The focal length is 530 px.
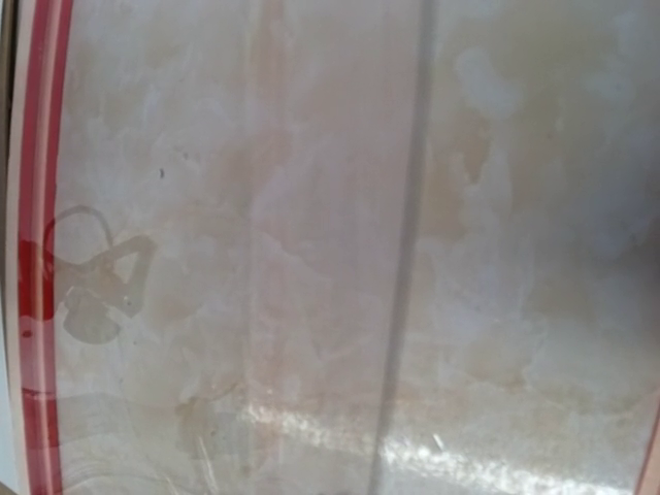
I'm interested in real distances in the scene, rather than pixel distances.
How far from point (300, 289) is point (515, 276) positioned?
0.078 meters

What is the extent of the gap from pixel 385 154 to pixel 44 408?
26.1 cm

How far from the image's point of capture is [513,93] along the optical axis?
14.9cm

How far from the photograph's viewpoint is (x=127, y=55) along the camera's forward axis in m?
0.237

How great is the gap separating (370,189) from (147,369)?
0.469ft

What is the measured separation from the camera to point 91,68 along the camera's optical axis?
253 millimetres

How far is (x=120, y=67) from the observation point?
0.788 feet

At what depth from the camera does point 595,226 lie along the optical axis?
0.139m

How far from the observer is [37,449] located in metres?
0.295

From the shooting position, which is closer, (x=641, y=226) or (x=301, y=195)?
(x=641, y=226)

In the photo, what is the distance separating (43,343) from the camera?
28.9cm

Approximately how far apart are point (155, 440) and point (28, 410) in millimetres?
112

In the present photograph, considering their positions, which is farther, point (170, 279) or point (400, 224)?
point (170, 279)

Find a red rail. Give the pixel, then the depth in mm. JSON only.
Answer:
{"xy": [36, 206], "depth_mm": 284}

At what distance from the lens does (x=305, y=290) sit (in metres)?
0.191

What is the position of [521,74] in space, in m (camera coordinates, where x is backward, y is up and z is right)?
(-0.147, 0.052, 0.058)

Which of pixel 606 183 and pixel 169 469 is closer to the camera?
pixel 606 183

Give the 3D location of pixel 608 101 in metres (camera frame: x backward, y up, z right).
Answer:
(-0.134, 0.041, 0.080)
